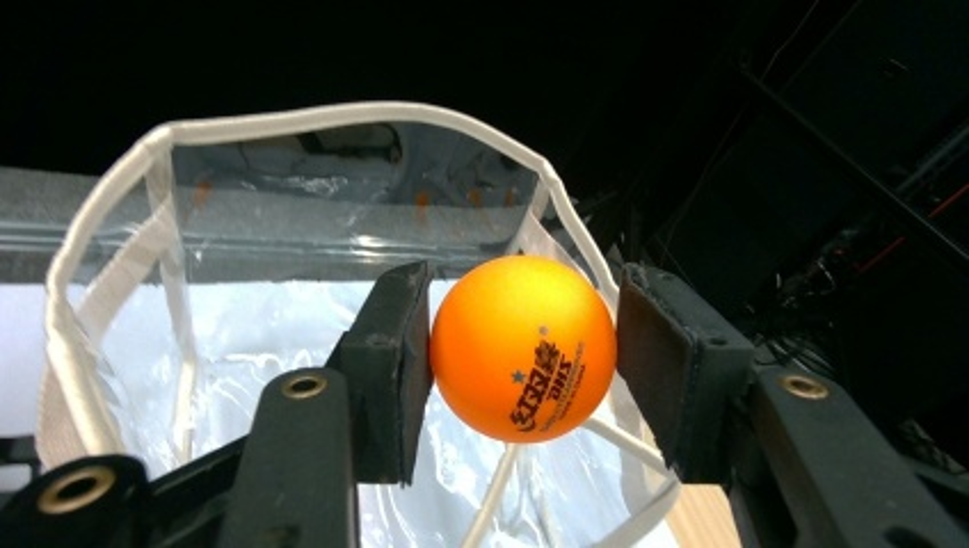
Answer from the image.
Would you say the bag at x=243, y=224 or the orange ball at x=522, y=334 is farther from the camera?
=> the bag
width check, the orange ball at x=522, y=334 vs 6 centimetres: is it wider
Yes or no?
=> no
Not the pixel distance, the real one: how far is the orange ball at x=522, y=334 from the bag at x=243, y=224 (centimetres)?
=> 30.0 centimetres
